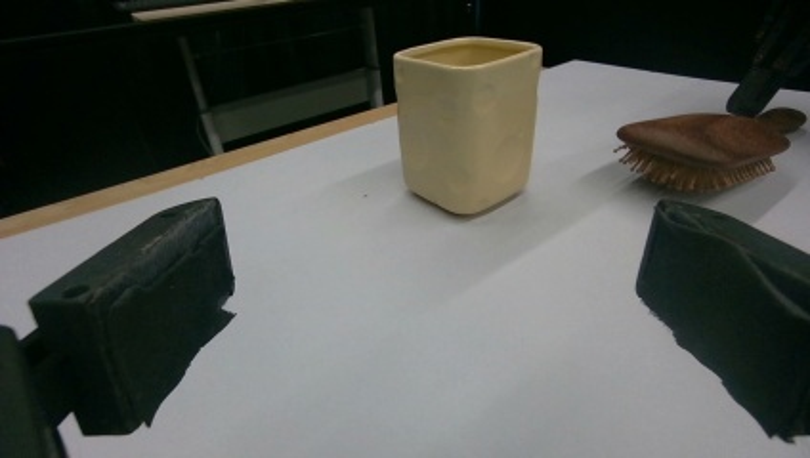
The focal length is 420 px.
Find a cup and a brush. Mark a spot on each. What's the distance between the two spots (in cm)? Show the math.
Cup: pixel (467, 121), depth ≈ 26.3 cm
Brush: pixel (703, 142), depth ≈ 29.4 cm
Difference in the image plane ≈ 17.4 cm
Depth difference = 29.4 - 26.3 = 3.1 cm
Distance = √(difference in the image plane² + depth difference²) = √(17.4² + 3.1²) = 17.7 cm
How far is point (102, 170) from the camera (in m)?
1.485
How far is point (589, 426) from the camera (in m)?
0.174
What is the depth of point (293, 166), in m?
0.414
